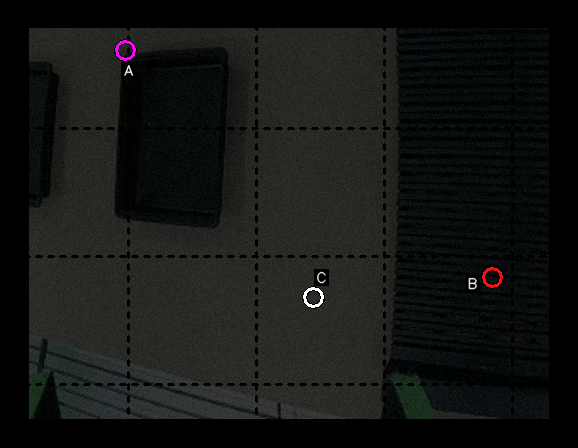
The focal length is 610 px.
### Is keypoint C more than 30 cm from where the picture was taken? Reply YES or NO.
YES

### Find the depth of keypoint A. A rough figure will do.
69 cm

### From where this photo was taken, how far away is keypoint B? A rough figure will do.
52 cm

